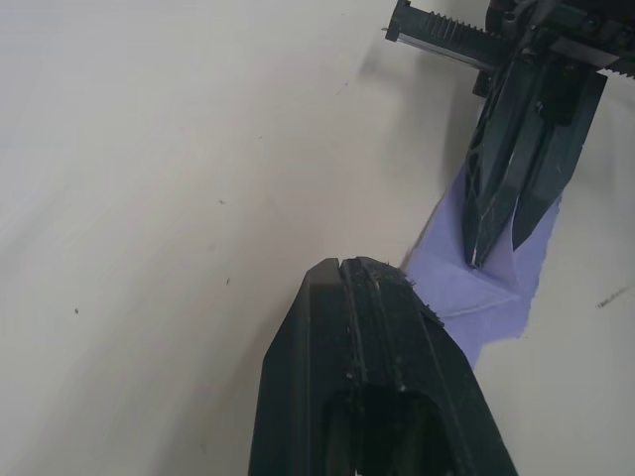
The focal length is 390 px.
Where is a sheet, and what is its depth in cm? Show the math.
Location: (466, 288)
Edge pixels: (413, 247), (537, 288)
Apparent size = sqrt((537 - 413)**2 + (288 - 247)**2) = 131 px
True size ~ 4.4 cm
Depth = focal length * true size / apparent size = 390 * 4.4 / 131 = 13.1 cm
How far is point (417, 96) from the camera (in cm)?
17.0
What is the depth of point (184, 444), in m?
0.10
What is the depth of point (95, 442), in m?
0.10
